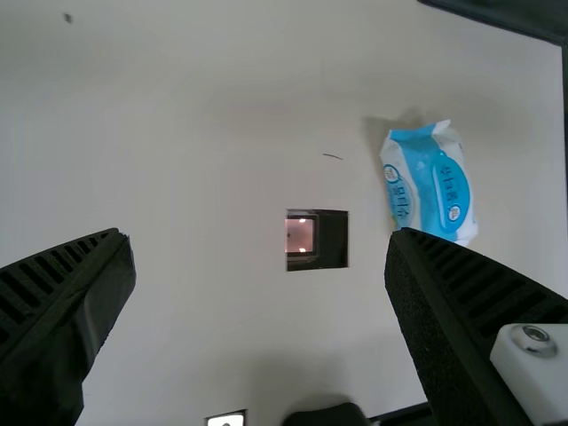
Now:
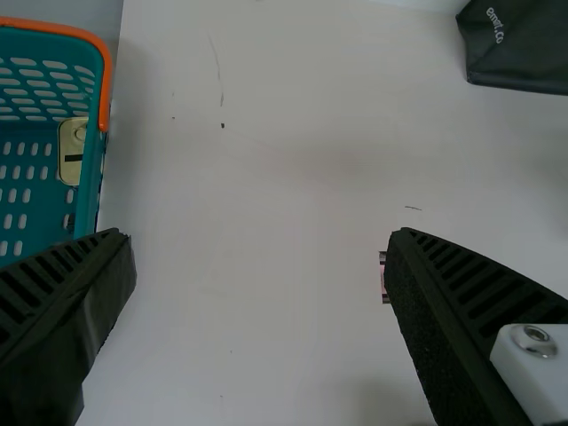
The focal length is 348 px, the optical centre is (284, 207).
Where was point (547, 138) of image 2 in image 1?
[483, 81]
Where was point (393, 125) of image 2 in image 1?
[318, 48]
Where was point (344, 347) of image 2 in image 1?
[241, 322]
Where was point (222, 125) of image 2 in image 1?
[72, 23]
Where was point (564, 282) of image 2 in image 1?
[475, 239]
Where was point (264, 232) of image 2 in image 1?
[140, 184]
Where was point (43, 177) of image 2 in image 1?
out of view
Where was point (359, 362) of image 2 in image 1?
[258, 337]
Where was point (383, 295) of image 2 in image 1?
[290, 261]
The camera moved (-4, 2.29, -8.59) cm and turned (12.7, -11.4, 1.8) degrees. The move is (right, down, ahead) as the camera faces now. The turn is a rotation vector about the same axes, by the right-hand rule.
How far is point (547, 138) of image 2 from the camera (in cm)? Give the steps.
Match in image 1: (483, 81)
Lens distortion: small
With the camera's turn undone = (483, 81) rotated by (-12.7, 11.4, -1.8) degrees = (568, 144)
Shift in x = 568 - 547 = 21 px
Pixels from centre = 568 - 284 = 284 px
Depth = (focal length * move right - pixels from centre * move ahead) / shift = (348 * (-4) - 284 * (-8.59)) / 21 = (-1392 - (-2439.56)) / 21 = 1047.56 / 21 = 49.9 cm
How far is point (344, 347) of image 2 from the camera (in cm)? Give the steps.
Match in image 1: (241, 322)
Lens distortion: small
With the camera's turn undone = (241, 322) rotated by (-12.7, 11.4, -1.8) degrees = (315, 416)
Shift in y = 416 - 347 = 69 px
Pixels from centre = 416 - 207 = 209 px
Depth = (focal length * move down - pixels from centre * move ahead) / shift = (348 * 2.29 - 209 * (-8.59)) / 69 = (796.92 - (-1795.31)) / 69 = 2592.23 / 69 = 37.6 cm
